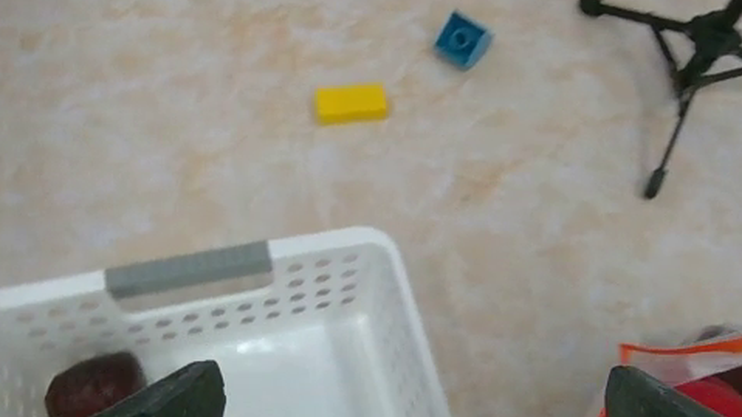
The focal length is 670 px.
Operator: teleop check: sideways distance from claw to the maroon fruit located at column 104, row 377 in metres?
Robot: 0.155 meters to the left.
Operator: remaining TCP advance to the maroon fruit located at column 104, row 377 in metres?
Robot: 0.106 meters.
